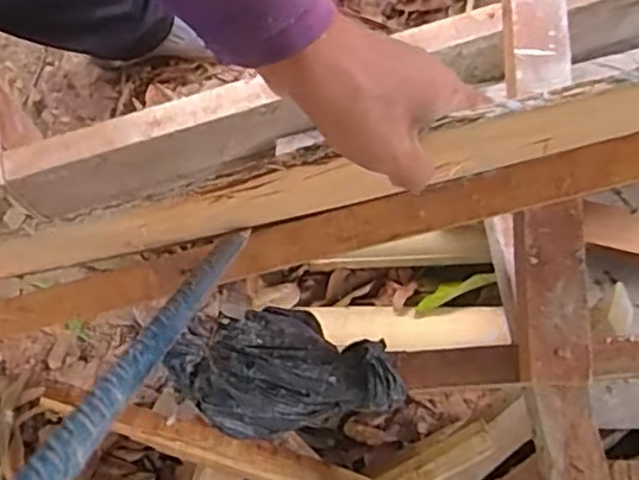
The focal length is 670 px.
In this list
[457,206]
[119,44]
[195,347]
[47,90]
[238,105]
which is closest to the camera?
[457,206]

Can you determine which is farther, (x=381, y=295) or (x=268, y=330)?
(x=381, y=295)

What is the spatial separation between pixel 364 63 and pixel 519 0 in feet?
1.367

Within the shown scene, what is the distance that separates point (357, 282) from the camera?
93.4 centimetres

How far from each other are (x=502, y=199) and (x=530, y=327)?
121mm

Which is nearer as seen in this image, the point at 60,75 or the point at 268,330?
the point at 268,330

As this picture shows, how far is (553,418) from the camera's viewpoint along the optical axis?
25.92 inches

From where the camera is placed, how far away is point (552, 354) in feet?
1.934

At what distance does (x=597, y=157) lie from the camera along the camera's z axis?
54.6 centimetres

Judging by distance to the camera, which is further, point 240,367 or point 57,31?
point 57,31

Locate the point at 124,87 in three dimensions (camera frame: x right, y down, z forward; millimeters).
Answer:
(-291, -228, 1002)

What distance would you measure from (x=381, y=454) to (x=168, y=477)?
0.293m

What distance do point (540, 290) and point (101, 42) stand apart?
0.650 m

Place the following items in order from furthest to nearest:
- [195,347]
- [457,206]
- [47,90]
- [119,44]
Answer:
1. [47,90]
2. [119,44]
3. [195,347]
4. [457,206]

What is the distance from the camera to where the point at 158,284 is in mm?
651

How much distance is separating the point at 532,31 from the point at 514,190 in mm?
193

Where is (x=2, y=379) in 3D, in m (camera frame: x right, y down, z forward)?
(-0.445, 0.197, 0.947)

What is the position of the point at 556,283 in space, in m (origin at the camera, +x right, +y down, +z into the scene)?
(0.211, 0.039, 0.598)

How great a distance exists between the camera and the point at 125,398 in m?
0.368

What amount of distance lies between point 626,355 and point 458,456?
22.2cm

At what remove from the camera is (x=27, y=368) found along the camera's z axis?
0.954 meters

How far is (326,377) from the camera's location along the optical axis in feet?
2.036

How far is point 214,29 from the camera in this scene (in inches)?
12.56
